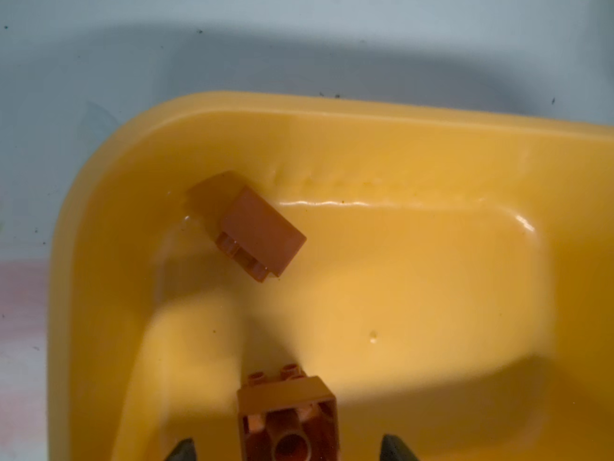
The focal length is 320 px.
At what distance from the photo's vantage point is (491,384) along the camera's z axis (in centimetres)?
17.6

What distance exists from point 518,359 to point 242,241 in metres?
0.170

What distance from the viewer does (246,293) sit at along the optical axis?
0.480ft

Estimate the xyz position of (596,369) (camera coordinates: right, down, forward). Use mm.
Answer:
(144, 65, 161)

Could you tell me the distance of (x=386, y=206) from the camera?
0.169m

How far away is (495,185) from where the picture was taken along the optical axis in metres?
0.163

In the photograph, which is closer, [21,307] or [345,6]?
[21,307]

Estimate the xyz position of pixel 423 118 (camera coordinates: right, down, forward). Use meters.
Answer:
(0.036, -0.032, 0.106)

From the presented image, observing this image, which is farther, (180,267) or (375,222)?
(375,222)

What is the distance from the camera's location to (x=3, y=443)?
0.119m

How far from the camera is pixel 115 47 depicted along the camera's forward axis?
0.149 meters

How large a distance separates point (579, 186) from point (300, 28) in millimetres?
150

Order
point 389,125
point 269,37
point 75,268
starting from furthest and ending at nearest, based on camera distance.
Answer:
point 269,37
point 389,125
point 75,268

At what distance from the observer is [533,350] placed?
0.184 m

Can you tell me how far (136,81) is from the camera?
14.9 cm

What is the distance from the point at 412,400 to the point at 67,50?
229mm

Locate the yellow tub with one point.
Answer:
[580,165]

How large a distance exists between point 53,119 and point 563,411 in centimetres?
28.8
